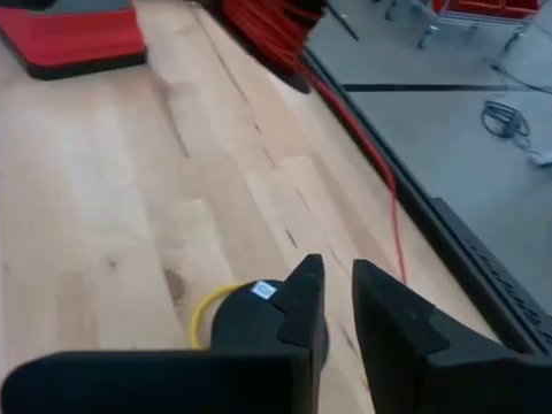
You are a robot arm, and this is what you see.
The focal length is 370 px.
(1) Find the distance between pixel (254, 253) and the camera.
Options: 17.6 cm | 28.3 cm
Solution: 28.3 cm
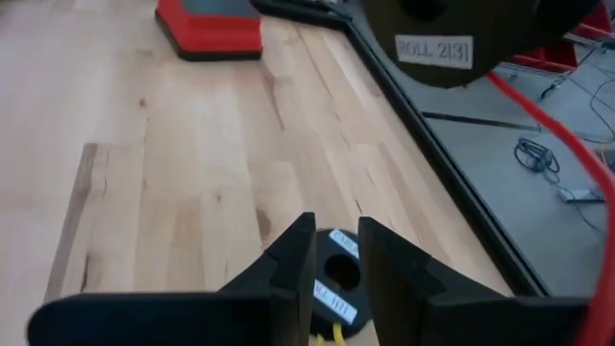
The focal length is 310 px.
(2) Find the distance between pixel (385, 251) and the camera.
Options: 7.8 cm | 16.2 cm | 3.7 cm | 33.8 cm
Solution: 7.8 cm
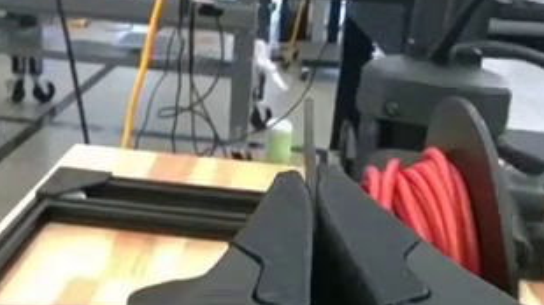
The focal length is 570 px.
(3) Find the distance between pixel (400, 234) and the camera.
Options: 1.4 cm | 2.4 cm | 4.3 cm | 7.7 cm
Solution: 7.7 cm
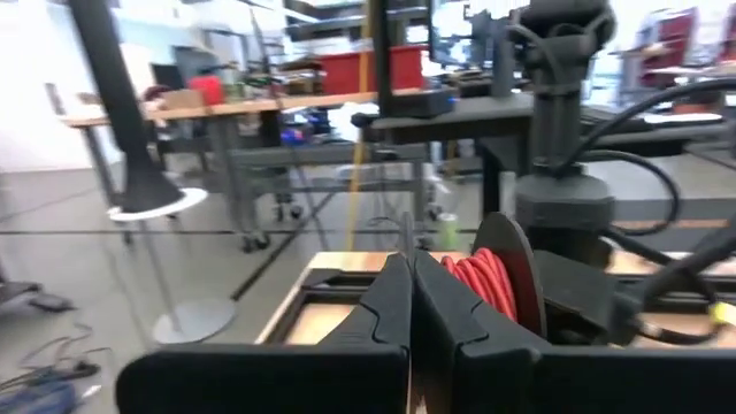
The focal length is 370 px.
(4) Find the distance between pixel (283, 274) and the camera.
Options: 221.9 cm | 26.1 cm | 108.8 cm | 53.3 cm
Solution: 221.9 cm
